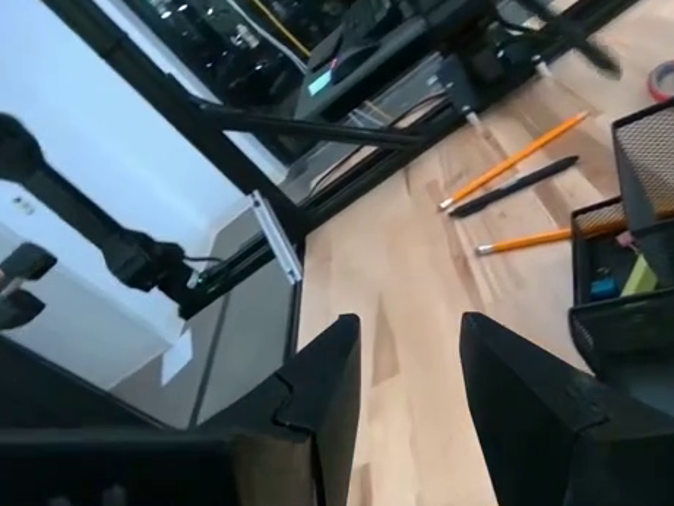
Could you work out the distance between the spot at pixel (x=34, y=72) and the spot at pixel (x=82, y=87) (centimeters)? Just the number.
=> 25
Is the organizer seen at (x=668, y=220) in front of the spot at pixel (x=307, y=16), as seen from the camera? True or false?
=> True.
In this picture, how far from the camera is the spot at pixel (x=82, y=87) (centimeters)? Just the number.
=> 300
